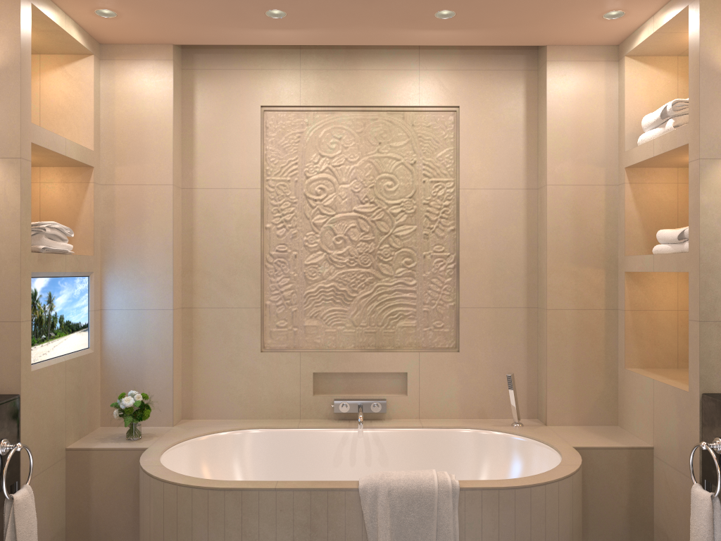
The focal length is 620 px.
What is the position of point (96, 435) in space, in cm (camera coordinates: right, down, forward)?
(-128, 80, 303)

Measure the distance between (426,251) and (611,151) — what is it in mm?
1080

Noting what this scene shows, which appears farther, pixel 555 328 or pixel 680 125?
pixel 555 328

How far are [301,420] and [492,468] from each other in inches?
40.0

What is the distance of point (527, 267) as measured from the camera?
3.37 meters

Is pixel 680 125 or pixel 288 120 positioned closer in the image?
pixel 680 125

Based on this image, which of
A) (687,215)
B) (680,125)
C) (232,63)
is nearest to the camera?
(680,125)

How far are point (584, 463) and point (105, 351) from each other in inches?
94.3

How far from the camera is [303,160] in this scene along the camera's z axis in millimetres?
3384

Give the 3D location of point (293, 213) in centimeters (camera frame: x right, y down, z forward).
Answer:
(-36, -31, 338)

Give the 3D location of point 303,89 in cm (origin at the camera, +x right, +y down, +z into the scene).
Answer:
(-30, -97, 336)

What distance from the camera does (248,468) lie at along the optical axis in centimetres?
312

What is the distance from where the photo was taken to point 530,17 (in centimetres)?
287

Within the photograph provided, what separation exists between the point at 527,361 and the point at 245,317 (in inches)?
60.6

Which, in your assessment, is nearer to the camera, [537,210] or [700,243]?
[700,243]

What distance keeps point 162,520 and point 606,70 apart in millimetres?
2960

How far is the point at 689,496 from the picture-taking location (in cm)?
253

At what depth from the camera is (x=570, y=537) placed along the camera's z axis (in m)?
2.46

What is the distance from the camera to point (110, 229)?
126 inches

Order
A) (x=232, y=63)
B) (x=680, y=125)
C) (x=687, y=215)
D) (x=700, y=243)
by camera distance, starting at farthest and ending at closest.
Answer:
(x=232, y=63)
(x=687, y=215)
(x=680, y=125)
(x=700, y=243)

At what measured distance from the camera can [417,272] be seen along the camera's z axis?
3.39 m

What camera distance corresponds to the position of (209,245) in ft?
11.0

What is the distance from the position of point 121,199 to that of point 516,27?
84.1 inches
